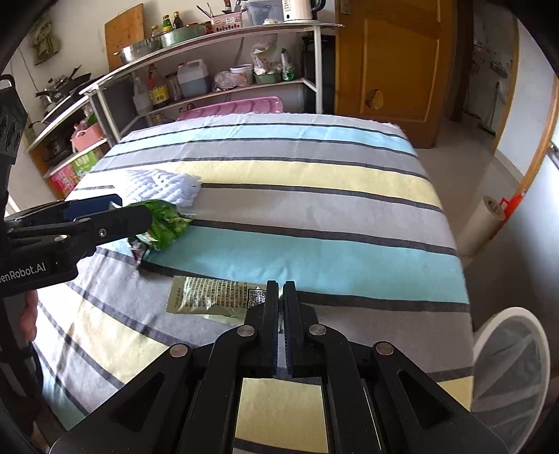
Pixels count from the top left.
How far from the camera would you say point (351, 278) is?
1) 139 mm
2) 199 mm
1
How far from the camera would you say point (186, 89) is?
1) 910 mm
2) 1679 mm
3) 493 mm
1
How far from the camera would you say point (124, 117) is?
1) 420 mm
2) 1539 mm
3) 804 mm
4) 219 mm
3
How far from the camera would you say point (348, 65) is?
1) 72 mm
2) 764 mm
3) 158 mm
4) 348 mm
2
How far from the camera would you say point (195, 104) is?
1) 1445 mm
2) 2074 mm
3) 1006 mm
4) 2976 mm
3
